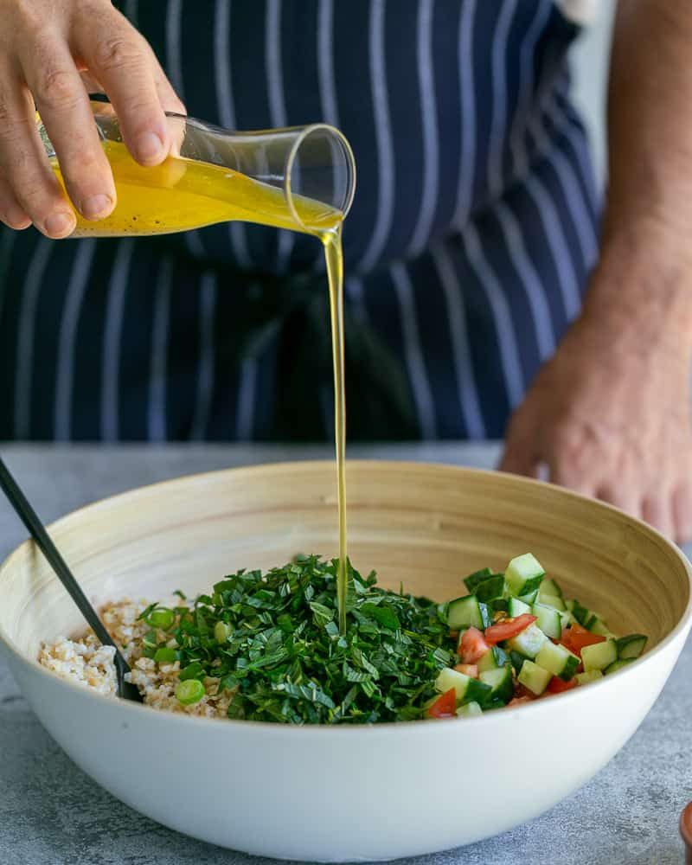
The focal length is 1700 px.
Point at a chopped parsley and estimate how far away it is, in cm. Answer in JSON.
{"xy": [309, 646], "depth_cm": 70.1}
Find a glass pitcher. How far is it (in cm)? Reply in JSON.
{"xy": [225, 178], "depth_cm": 68.9}
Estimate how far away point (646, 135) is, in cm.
100.4
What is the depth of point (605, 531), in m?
0.780
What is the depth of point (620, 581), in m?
0.766
